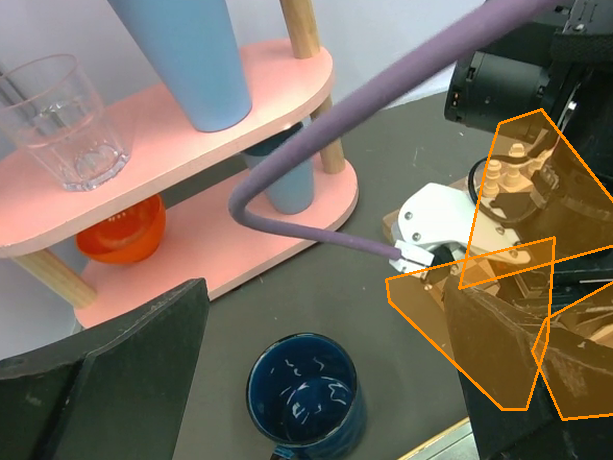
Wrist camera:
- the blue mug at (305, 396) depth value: 37.7 centimetres
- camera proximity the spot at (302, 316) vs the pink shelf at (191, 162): the pink shelf at (191, 162)
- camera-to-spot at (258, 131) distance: 37.2 centimetres
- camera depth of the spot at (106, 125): 35.6 centimetres
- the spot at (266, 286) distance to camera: 49.1 centimetres
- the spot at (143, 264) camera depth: 52.7 centimetres
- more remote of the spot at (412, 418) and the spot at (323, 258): the spot at (323, 258)
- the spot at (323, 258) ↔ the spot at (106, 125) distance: 27.0 centimetres
